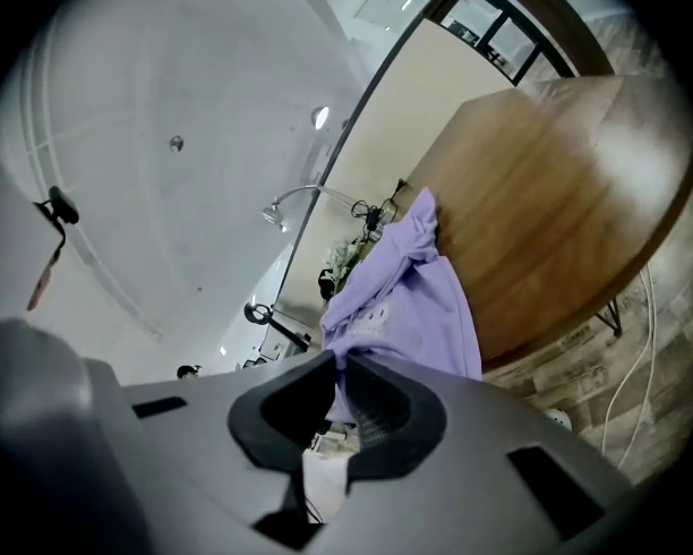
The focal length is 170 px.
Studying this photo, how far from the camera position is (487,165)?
173mm

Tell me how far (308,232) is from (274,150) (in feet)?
13.092

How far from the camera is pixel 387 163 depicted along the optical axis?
1.649ft

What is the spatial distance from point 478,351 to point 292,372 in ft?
0.501

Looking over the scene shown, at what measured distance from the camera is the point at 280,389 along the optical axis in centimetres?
6.2

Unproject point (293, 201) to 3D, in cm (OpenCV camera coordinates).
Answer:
(-165.2, -239.1, 491.3)

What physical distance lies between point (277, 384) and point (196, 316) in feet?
15.287

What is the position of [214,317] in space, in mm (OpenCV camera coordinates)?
(-3257, 1035, 3560)

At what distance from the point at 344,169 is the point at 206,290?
4350 millimetres

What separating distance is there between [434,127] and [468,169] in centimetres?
34.5

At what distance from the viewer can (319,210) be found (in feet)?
2.224

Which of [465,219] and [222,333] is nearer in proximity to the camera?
[465,219]

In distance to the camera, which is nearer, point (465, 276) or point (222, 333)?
point (465, 276)

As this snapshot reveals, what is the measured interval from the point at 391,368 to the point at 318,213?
27.61 inches

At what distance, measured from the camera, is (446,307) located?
154 mm

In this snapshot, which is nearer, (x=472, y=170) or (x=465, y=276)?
(x=465, y=276)

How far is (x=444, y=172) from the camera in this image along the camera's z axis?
0.291m

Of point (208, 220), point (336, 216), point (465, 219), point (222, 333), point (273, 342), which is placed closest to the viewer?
point (465, 219)

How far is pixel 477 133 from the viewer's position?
21.3 centimetres

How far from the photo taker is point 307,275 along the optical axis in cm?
97.0

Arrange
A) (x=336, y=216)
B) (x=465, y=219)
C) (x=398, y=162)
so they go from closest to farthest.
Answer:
(x=465, y=219) → (x=398, y=162) → (x=336, y=216)

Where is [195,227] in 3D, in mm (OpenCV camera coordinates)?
(-3045, -981, 2662)

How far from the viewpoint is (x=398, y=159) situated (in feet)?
1.591
